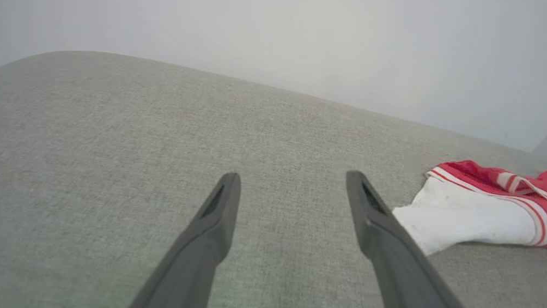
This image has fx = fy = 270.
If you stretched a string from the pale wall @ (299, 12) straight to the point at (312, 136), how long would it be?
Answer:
It comes to 11.3 in.
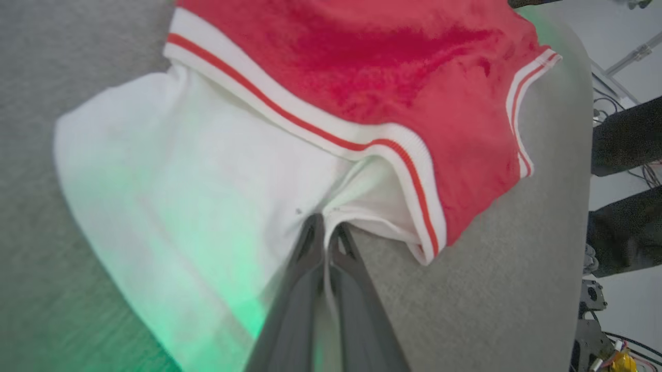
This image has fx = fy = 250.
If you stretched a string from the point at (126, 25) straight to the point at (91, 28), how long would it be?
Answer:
It comes to 0.6 in.
